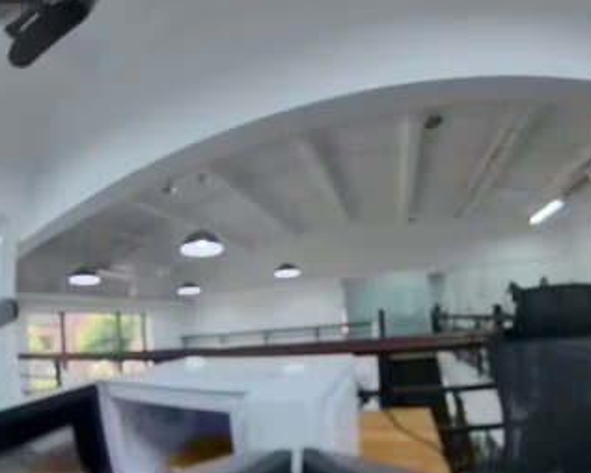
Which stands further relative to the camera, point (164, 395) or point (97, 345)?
point (97, 345)

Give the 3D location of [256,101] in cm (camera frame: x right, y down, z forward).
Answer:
(-20.8, -74.1, 153.9)

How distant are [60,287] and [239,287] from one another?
414.0 centimetres

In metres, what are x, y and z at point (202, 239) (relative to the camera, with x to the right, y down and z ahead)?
(-1.174, 0.007, 3.520)

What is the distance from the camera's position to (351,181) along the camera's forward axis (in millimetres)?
5263

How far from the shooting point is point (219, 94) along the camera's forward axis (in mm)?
1660

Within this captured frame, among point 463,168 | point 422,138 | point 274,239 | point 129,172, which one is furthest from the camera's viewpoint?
point 274,239

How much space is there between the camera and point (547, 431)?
0.579m

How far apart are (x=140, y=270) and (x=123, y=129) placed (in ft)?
17.176

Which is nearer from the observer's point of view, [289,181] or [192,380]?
[192,380]

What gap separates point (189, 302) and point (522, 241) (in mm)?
8338

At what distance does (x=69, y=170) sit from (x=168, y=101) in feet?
3.926

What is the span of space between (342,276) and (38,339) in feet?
22.848

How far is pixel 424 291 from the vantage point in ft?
19.442

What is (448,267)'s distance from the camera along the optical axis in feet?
18.721

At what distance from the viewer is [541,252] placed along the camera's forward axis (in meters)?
5.061

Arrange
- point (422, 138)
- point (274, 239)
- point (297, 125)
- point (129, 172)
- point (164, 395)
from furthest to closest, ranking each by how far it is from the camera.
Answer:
point (274, 239)
point (422, 138)
point (129, 172)
point (297, 125)
point (164, 395)

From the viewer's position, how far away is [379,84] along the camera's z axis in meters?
1.322

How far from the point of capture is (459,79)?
3.984 ft

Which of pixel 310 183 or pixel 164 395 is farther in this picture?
pixel 310 183

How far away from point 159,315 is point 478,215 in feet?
27.021

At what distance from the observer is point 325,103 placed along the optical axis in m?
1.412

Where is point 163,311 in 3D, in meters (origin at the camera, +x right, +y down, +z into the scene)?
(-3.591, 1.893, 6.970)
